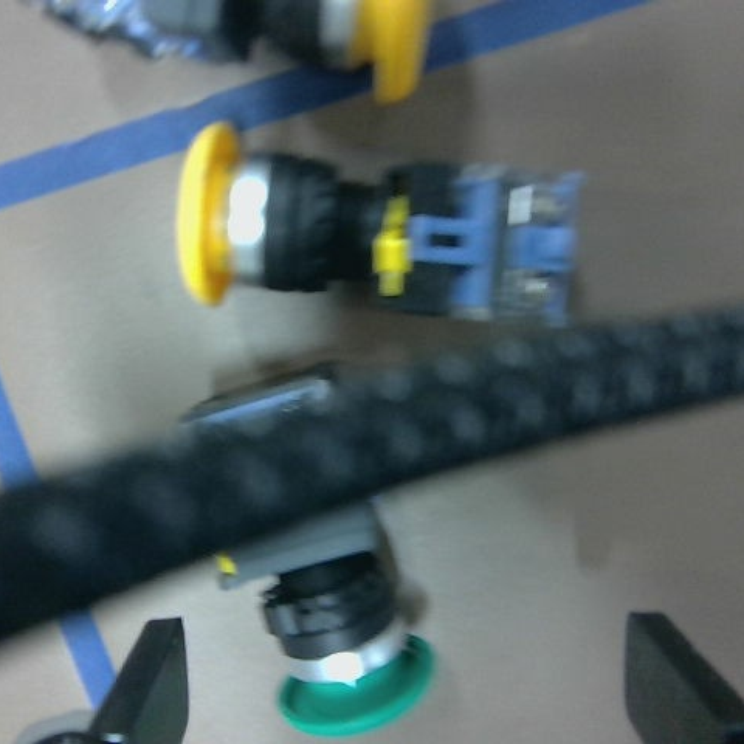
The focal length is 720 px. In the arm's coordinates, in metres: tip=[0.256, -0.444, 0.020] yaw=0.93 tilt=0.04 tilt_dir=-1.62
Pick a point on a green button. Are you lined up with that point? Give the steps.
Green button: pixel (349, 682)
Spot straight below the gripper: (398, 615)
Offset right in the picture ~ -0.012 m
Offset up in the picture ~ -0.016 m
Picture right, in the arm's axes = (cos(yaw), sin(yaw)) = (cos(0.93), sin(0.93)) = (0.598, 0.802)
Picture up, in the arm's axes = (-sin(yaw), cos(yaw)) = (-0.802, 0.598)
Move = offset right * picture right + offset up * picture up = -0.012 * (0.598, 0.802) + (-0.016) * (-0.802, 0.598) = (0.006, -0.019) m
Target = tip + move = (0.256, -0.444) + (0.006, -0.019) = (0.262, -0.463) m
Distance to move = sqrt(0.006**2 + (-0.019)**2) = 0.01992 m
Lined up (within 0.02 m)? 0.01992 < 0.02, so yes
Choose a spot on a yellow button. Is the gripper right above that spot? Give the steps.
Yellow button: pixel (216, 219)
Spot straight below the gripper: (398, 615)
Offset right in the picture ~ -0.035 m
Offset up in the picture ~ 0.091 m
Picture right, in the arm's axes = (cos(yaw), sin(yaw)) = (cos(0.93), sin(0.93)) = (0.598, 0.802)
Picture up, in the arm's axes = (-sin(yaw), cos(yaw)) = (-0.802, 0.598)
Move = offset right * picture right + offset up * picture up = -0.035 * (0.598, 0.802) + 0.091 * (-0.802, 0.598) = (-0.094, 0.026) m
Target = tip + move = (0.256, -0.444) + (-0.094, 0.026) = (0.162, -0.418) m
Distance to move = sqrt((-0.094)**2 + 0.026**2) = 0.098 m
Lined up (within 0.02 m)? 0.098 >= 0.02, so no
